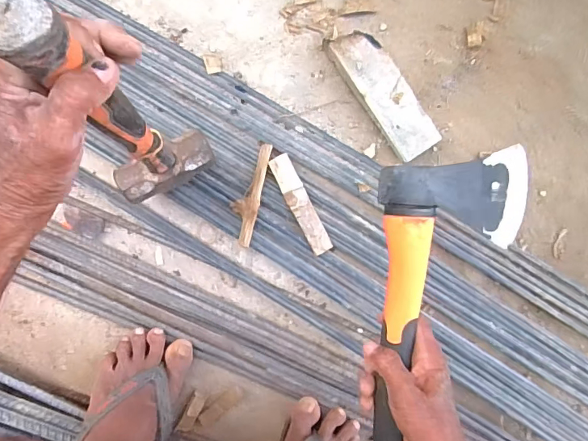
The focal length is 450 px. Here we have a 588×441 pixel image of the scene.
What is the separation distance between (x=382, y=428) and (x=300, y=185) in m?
0.292

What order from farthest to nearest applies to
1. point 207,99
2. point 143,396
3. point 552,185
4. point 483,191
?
point 552,185, point 207,99, point 143,396, point 483,191

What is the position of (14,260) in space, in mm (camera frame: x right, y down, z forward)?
(-191, 27, 306)

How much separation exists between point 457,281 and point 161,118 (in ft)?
1.479

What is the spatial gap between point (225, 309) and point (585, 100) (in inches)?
23.47

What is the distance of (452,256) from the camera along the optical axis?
61.3 centimetres

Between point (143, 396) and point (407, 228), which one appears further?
point (143, 396)

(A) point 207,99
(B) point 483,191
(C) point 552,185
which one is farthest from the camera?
(C) point 552,185

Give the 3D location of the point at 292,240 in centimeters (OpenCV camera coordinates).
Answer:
(-0.2, 2.6, 58.1)

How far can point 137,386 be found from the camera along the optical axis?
20.91 inches

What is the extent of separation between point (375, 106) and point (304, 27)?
0.490ft

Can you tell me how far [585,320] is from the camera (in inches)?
25.46

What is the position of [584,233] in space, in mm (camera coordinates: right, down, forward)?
(425, 19, 658)

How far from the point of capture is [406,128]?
577mm

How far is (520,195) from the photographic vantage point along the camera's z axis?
38.8 centimetres

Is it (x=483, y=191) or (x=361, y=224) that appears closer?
(x=483, y=191)

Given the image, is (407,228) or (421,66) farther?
(421,66)

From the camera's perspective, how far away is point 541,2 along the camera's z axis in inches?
24.68

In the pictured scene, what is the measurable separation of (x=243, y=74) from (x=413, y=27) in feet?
0.800

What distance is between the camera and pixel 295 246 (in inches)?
22.95

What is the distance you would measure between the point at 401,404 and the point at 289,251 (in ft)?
0.786

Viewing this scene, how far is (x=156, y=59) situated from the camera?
0.584 metres

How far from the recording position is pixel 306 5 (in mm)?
606
